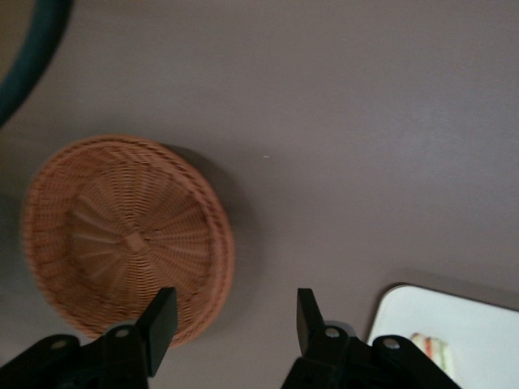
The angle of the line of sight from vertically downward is 14°.
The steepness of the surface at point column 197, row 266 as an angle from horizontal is 2°.
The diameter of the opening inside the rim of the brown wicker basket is 271 mm.
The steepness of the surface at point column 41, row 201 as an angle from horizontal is 58°.
